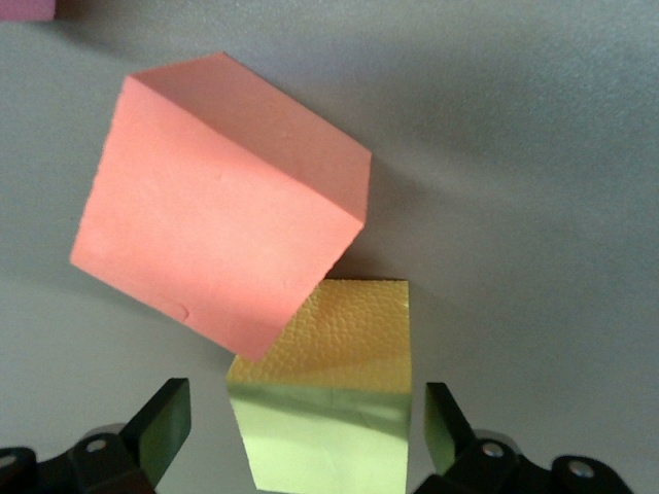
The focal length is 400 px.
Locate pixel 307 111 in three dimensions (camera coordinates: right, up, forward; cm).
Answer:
(-0.9, 4.8, 13.8)

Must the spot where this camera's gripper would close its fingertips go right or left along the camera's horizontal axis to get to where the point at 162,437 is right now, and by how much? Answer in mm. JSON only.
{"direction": "left", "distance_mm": 44}

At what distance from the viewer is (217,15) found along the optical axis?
0.129m

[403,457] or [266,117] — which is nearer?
[266,117]

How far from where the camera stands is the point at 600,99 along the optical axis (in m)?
0.128

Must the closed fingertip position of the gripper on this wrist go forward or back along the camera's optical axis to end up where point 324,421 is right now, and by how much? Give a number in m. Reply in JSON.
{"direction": "back", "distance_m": 0.031}

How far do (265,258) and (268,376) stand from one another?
0.048 meters

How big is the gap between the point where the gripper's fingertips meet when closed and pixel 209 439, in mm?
118

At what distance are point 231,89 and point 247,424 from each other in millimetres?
110

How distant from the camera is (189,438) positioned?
24.7cm

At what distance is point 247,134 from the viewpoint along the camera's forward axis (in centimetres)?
9.6

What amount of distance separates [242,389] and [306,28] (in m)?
0.119

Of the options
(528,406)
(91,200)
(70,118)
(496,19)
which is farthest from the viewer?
(528,406)

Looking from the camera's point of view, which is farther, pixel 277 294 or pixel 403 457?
pixel 403 457

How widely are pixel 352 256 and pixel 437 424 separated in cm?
7.1

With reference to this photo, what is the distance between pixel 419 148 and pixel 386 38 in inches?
1.49

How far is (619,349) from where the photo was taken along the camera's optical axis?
6.93 inches

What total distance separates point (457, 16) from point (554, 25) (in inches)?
1.14

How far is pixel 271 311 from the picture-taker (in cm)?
11.1

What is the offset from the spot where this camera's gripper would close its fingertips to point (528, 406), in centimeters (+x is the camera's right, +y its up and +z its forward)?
(10.9, -1.6, 3.6)

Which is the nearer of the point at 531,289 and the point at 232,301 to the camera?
the point at 232,301

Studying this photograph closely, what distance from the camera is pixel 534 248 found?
0.157 m

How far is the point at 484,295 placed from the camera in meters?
0.171

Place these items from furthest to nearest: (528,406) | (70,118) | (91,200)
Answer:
(528,406)
(70,118)
(91,200)

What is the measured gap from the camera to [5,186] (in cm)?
17.1

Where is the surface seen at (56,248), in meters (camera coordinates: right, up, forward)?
(-0.129, 0.001, 0.185)

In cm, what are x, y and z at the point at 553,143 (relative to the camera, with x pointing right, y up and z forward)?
(7.6, 3.7, 13.6)
